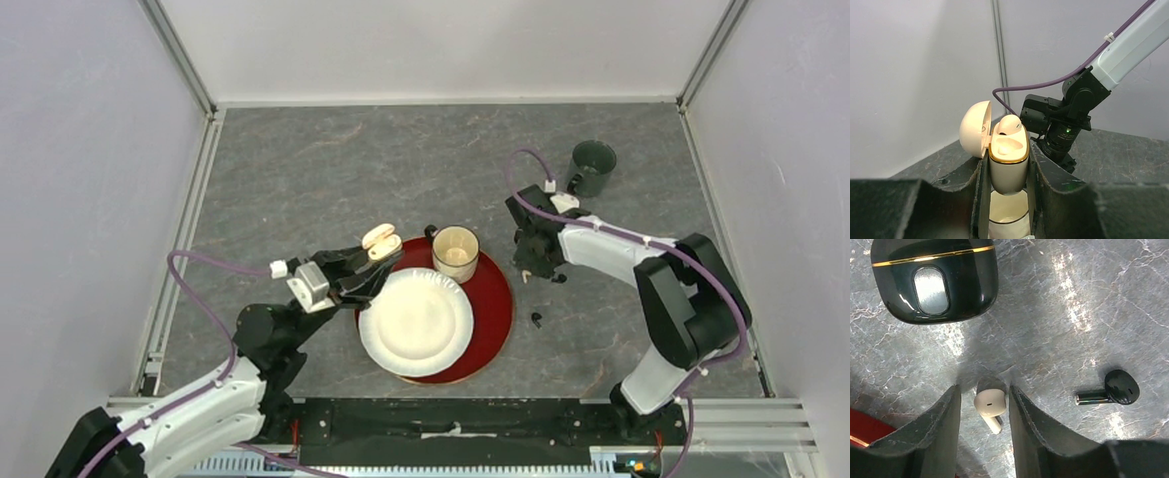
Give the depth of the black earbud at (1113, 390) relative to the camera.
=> 14 cm
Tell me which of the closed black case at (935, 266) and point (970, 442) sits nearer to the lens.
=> the closed black case at (935, 266)
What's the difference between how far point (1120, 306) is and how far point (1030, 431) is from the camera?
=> 5 cm
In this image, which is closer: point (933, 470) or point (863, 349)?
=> point (933, 470)
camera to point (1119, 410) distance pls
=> 16 cm
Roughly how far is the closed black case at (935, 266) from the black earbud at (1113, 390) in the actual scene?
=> 10 cm
